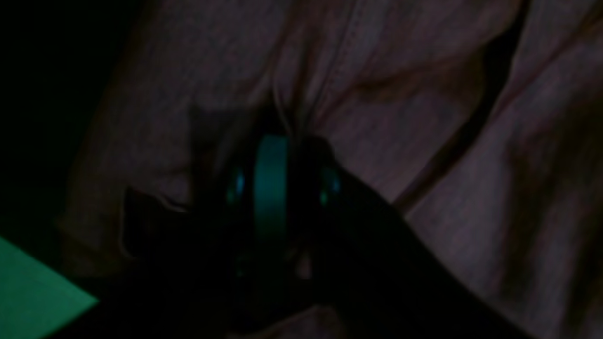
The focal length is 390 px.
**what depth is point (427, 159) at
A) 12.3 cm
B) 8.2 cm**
A) 12.3 cm

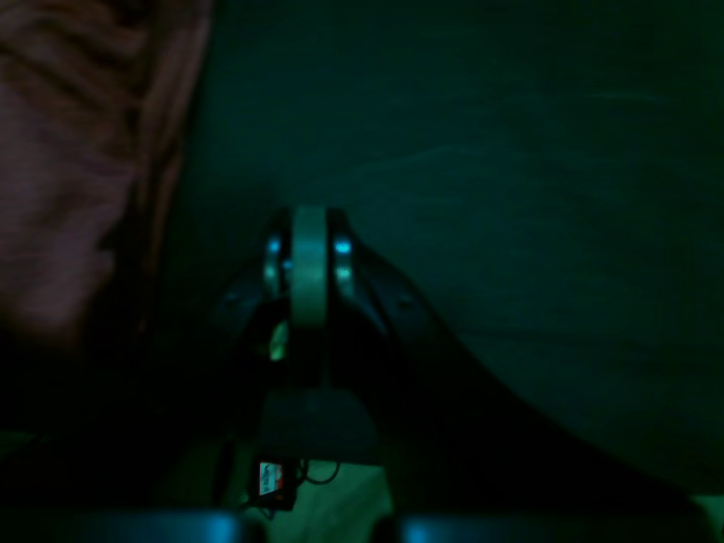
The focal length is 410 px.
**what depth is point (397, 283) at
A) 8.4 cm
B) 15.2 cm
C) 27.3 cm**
A) 8.4 cm

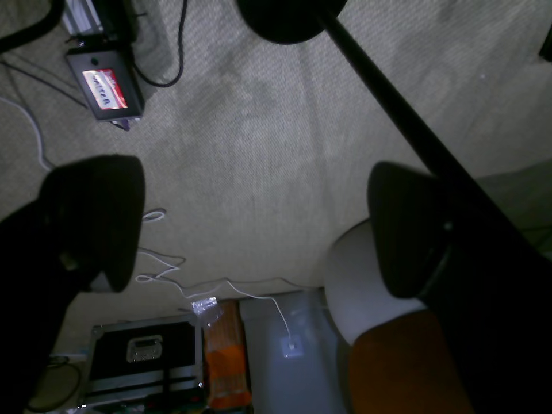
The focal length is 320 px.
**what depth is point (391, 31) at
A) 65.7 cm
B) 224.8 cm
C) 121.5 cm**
A) 65.7 cm

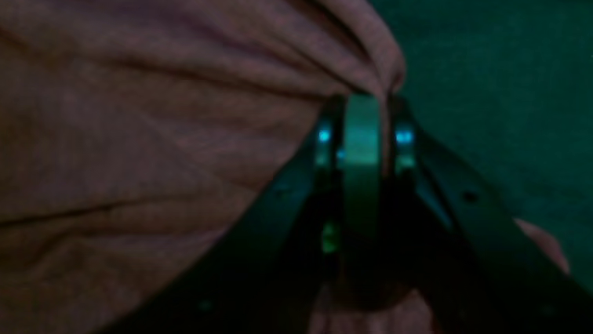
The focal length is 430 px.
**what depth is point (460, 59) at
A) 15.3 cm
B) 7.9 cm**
A) 15.3 cm

